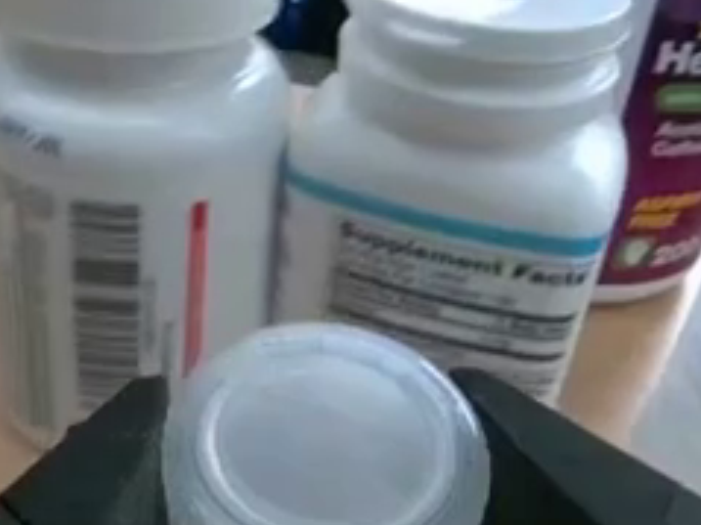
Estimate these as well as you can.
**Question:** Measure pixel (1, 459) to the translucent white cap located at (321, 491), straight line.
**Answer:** 3.4 inches.

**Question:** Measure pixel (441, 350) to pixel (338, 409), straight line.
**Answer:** 2.2 inches.

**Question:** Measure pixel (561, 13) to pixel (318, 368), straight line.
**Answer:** 2.6 inches.

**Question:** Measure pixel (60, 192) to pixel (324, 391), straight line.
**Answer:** 2.0 inches.

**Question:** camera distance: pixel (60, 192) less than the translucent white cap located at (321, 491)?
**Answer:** Nope.

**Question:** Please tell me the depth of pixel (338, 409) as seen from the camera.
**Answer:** 3.7 inches.

